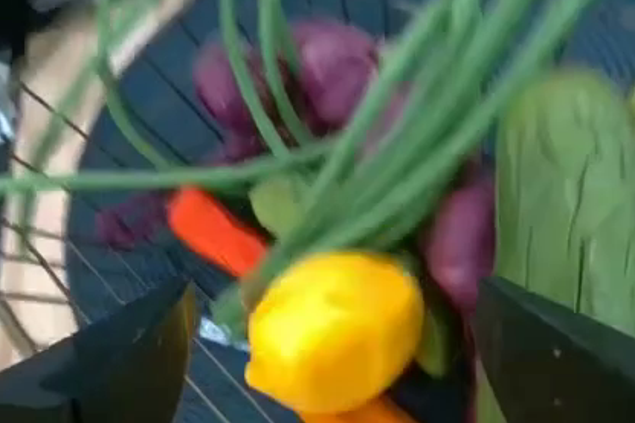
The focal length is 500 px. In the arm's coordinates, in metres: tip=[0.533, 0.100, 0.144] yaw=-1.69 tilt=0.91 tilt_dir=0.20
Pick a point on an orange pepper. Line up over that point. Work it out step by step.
Orange pepper: pixel (222, 232)
Going straight down, the gripper lands at: (399, 359)
Error right in the image: about -0.091 m
Error up in the image: about 0.078 m
Image right, in the arm's axes = (cos(yaw), sin(yaw)) = (cos(-1.69), sin(-1.69)) = (-0.119, -0.993)
Image up, in the arm's axes = (-sin(yaw), cos(yaw)) = (0.993, -0.119)
Move = error right * image right + error up * image up = -0.091 * (-0.119, -0.993) + 0.078 * (0.993, -0.119) = (0.088, 0.081) m
Target = tip + move = (0.533, 0.100) + (0.088, 0.081) = (0.621, 0.181) m
Length of the move = sqrt(0.088^2 + 0.081^2) = 0.120 m
Already lined up (within 0.02 m)? 0.120 >= 0.02, so no
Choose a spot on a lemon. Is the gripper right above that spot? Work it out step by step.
Lemon: pixel (335, 330)
Going straight down, the gripper lands at: (399, 359)
Error right in the image: about -0.016 m
Error up in the image: about 0.007 m
Image right, in the arm's axes = (cos(yaw), sin(yaw)) = (cos(-1.69), sin(-1.69)) = (-0.119, -0.993)
Image up, in the arm's axes = (-sin(yaw), cos(yaw)) = (0.993, -0.119)
Move = error right * image right + error up * image up = -0.016 * (-0.119, -0.993) + 0.007 * (0.993, -0.119) = (0.009, 0.015) m
Target = tip + move = (0.533, 0.100) + (0.009, 0.015) = (0.542, 0.115) m
Length of the move = sqrt(0.009^2 + 0.015^2) = 0.017 m
Lined up (within 0.02 m)? 0.017 < 0.02, so yes
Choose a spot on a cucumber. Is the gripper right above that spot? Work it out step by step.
Cucumber: pixel (564, 209)
Going straight down, the gripper lands at: (399, 359)
Error right in the image: about 0.052 m
Error up in the image: about 0.021 m
Image right, in the arm's axes = (cos(yaw), sin(yaw)) = (cos(-1.69), sin(-1.69)) = (-0.119, -0.993)
Image up, in the arm's axes = (-sin(yaw), cos(yaw)) = (0.993, -0.119)
Move = error right * image right + error up * image up = 0.052 * (-0.119, -0.993) + 0.021 * (0.993, -0.119) = (0.015, -0.054) m
Target = tip + move = (0.533, 0.100) + (0.015, -0.054) = (0.548, 0.046) m
Length of the move = sqrt(0.015^2 + (-0.054)^2) = 0.056 m
Lined up (within 0.02 m)? 0.056 >= 0.02, so no
